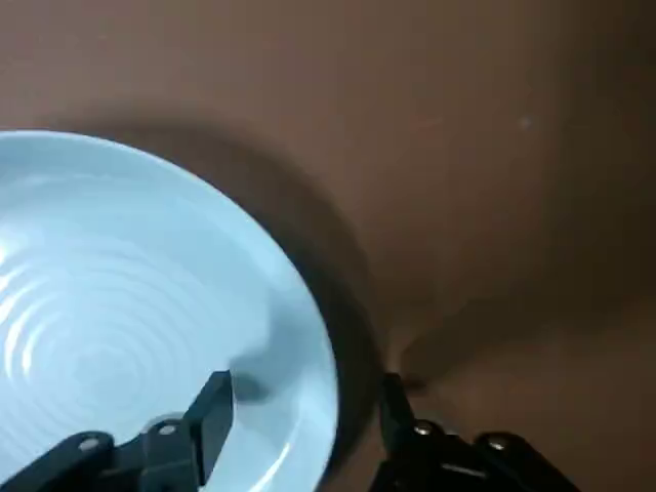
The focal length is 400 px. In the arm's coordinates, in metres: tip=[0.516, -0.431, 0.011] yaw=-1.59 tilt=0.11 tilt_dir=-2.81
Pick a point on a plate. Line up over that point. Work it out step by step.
Plate: at (123, 308)
Where the gripper would land: (307, 386)
Gap right in the picture ≈ -0.067 m
Gap up in the picture ≈ 0.035 m
Picture right, in the arm's axes = (cos(yaw), sin(yaw)) = (cos(-1.59), sin(-1.59)) = (-0.019, -1.000)
Picture up, in the arm's axes = (-sin(yaw), cos(yaw)) = (1.000, -0.019)
Move = gap right × picture right + gap up × picture up = -0.067 × (-0.019, -1.000) + 0.035 × (1.000, -0.019) = (0.036, 0.066) m
Goal = tip + move = (0.516, -0.431) + (0.036, 0.066) = (0.552, -0.365) m
Length of the move = √(0.036² + 0.066²) = 0.075 m
Lined up before moving (within 0.02 m)? 0.075 ≥ 0.02, so no
